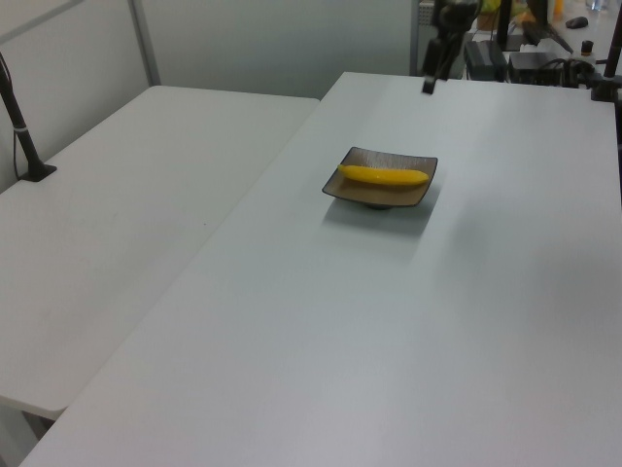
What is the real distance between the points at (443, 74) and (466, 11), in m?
0.161
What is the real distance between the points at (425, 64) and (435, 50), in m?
0.031
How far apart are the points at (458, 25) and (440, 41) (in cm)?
4.3
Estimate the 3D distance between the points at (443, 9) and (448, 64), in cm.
14.2
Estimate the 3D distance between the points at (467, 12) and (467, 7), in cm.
0.8
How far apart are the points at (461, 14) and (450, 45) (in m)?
0.061
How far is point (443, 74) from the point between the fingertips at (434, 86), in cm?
4.6
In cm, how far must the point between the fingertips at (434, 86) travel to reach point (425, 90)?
5.4
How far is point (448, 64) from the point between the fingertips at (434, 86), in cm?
5.5
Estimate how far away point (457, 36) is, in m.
1.103
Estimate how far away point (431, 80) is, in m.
1.083
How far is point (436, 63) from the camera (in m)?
1.048
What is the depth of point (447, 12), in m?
1.033
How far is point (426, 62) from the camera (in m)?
1.056
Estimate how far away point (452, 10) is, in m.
1.029
